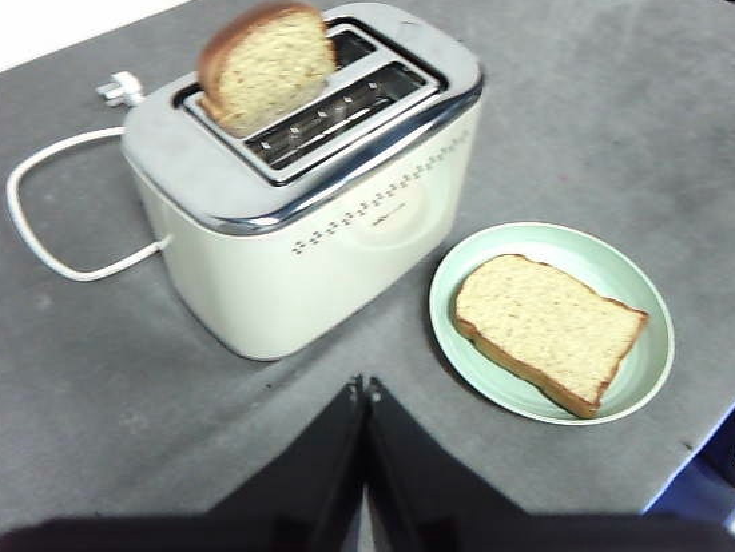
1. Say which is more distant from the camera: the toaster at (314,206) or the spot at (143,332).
the spot at (143,332)
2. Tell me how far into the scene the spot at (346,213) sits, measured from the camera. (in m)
0.397 m
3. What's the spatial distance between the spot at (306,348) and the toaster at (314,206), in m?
0.176 m
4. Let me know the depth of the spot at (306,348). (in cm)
51.0 cm
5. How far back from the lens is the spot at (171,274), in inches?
19.8 in
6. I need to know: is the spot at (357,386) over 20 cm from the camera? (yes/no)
no
